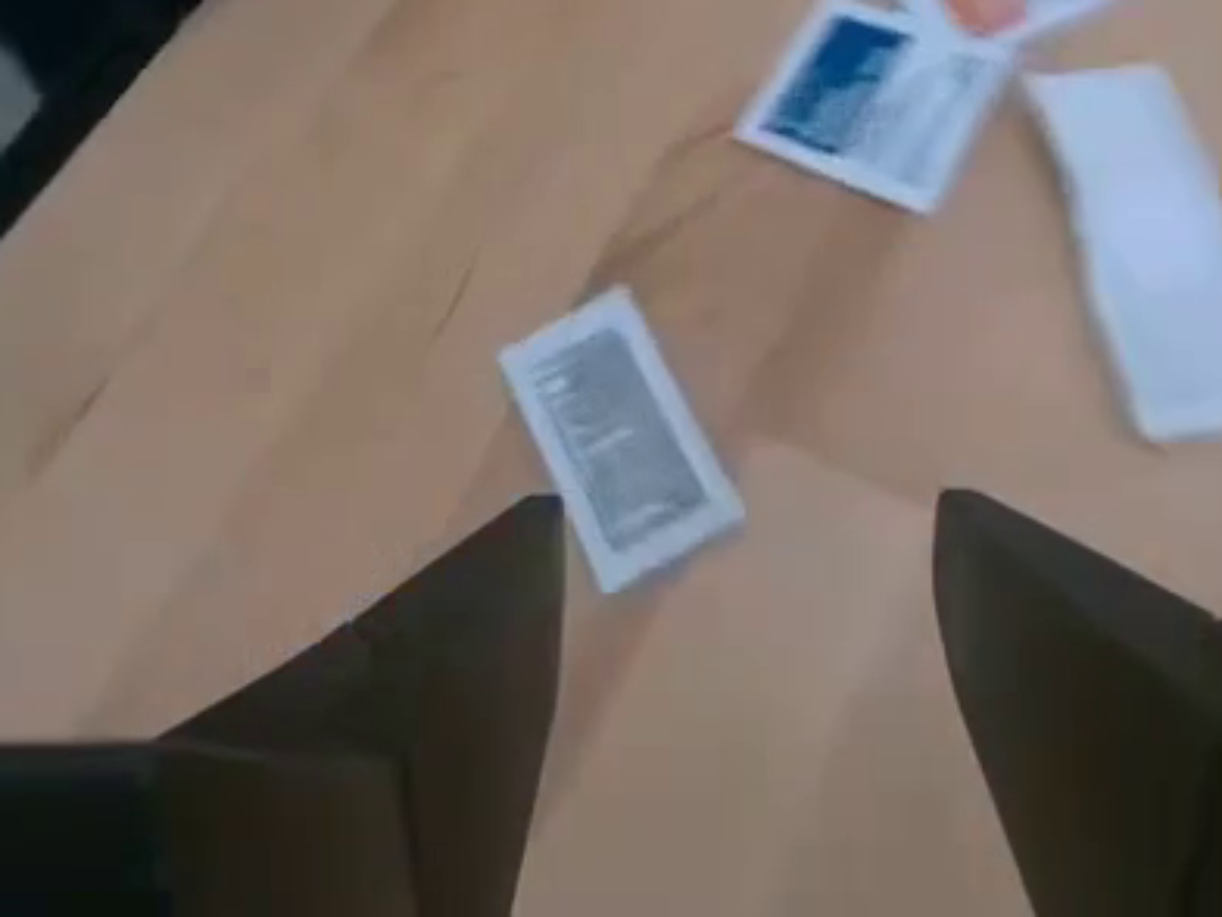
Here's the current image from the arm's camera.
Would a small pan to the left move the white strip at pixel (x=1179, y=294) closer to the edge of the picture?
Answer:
yes
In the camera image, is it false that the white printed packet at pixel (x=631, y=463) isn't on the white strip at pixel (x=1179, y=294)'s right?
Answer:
no
